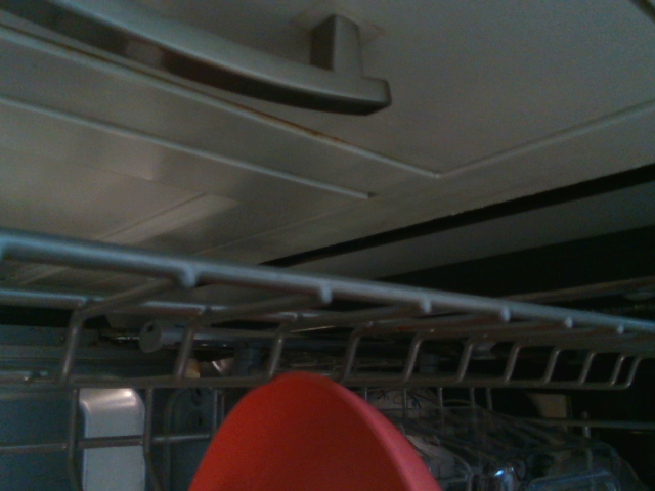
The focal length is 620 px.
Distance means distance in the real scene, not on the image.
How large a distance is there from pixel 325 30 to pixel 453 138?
0.096 metres

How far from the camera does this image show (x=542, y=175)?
11.48 inches

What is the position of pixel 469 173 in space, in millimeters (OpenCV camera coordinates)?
(64, -30, 285)

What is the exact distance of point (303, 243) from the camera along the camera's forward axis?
41.7 cm

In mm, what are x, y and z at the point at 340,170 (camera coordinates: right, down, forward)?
(5, -31, 277)

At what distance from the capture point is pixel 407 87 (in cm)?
20.4

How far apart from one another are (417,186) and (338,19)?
0.488 feet

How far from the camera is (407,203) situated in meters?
0.330

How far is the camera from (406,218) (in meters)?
0.359

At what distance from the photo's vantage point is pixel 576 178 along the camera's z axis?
29.8 centimetres

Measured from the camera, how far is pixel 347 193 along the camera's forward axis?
30.7 centimetres

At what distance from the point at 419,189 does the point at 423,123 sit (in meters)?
0.079

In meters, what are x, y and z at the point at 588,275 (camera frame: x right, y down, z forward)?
(0.143, 0.020, 0.345)

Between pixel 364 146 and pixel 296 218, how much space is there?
0.109 meters

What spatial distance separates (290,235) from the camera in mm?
392

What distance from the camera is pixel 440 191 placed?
0.312 meters
